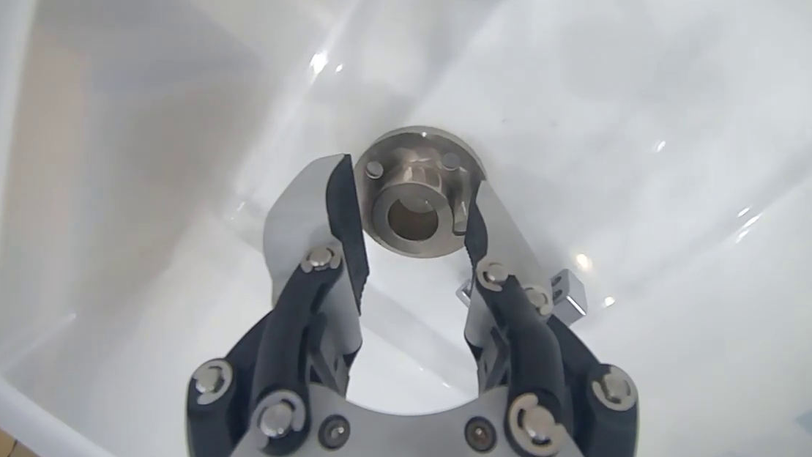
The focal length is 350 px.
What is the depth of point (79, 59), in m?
0.136
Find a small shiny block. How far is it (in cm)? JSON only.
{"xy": [564, 301], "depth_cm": 13.5}
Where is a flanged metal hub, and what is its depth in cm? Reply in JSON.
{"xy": [433, 158], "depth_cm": 12.9}
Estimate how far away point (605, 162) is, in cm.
12.6
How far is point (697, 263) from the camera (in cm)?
13.7
